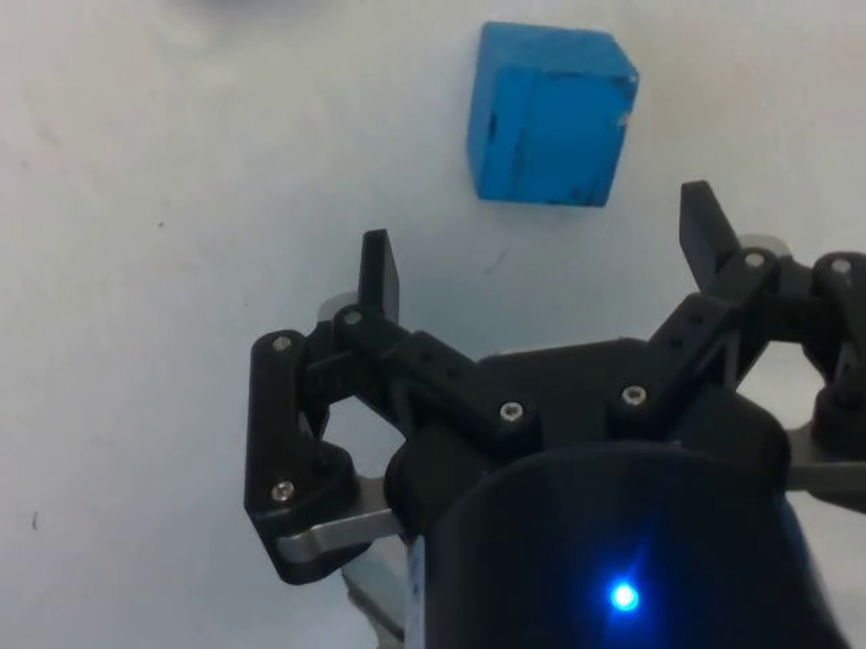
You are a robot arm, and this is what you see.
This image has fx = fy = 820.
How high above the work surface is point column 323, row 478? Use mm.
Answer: 218
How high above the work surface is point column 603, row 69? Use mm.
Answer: 43
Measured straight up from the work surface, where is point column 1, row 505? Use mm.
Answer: 0
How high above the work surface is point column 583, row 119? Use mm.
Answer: 49
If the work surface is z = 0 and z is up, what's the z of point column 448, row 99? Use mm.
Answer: 0
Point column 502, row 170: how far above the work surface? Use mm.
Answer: 49
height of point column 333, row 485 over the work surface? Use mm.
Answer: 219
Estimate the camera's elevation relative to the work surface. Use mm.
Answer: 320
